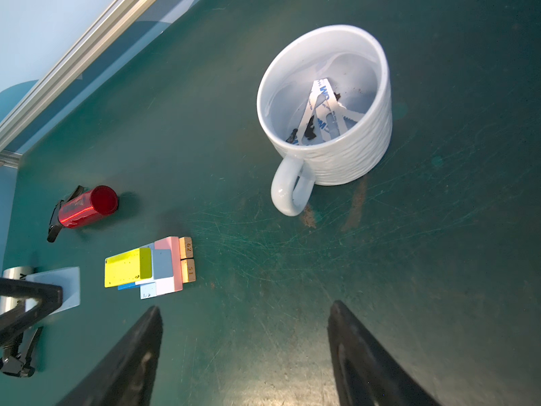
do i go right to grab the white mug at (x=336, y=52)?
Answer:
Yes
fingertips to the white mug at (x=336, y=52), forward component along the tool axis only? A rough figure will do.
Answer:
15 cm
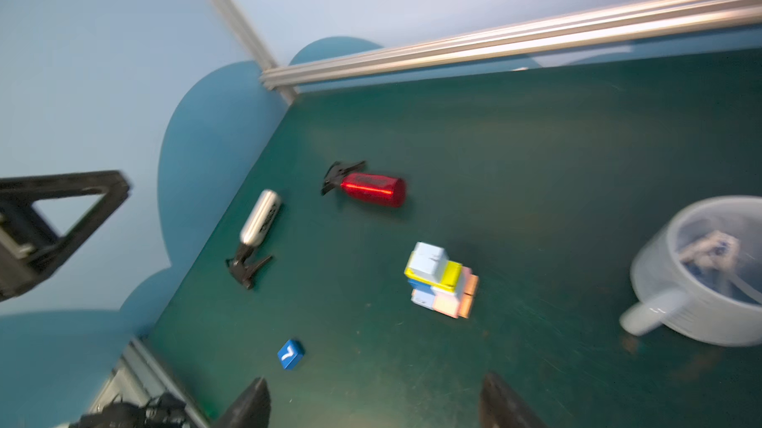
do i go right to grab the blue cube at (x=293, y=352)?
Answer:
No
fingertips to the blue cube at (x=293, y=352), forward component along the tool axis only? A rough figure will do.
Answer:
25 cm
